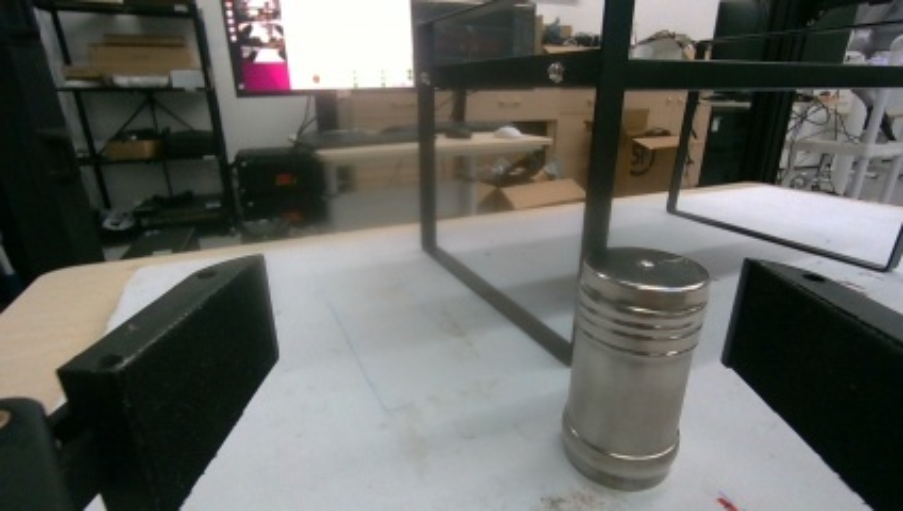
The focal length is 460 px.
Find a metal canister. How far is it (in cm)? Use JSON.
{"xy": [644, 286], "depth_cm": 14.1}
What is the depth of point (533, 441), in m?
0.191
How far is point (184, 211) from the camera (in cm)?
242.3
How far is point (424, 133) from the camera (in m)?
0.385
